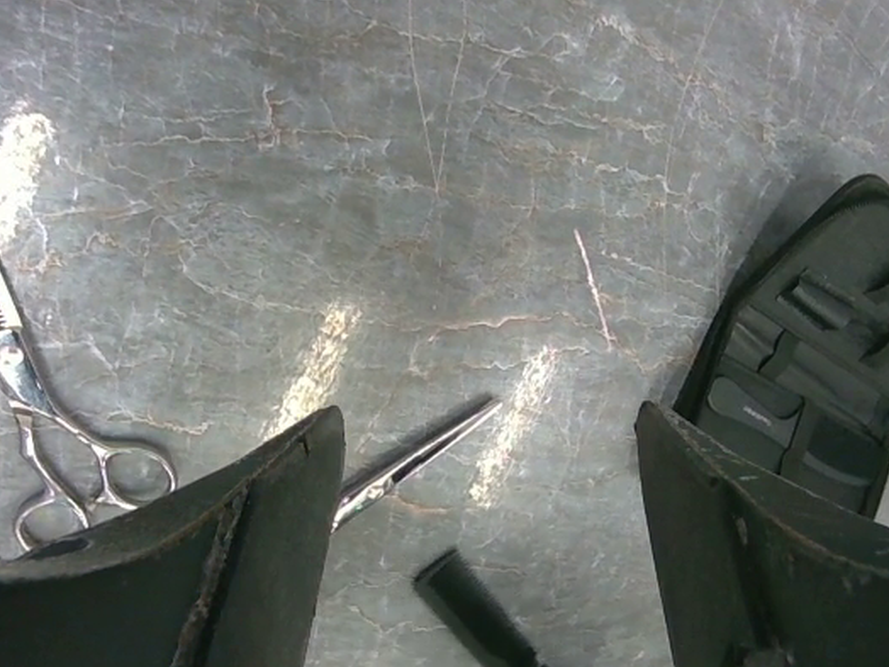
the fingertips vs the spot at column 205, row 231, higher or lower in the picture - lower
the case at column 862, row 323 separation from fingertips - 34.8 cm
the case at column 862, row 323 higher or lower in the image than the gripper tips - higher
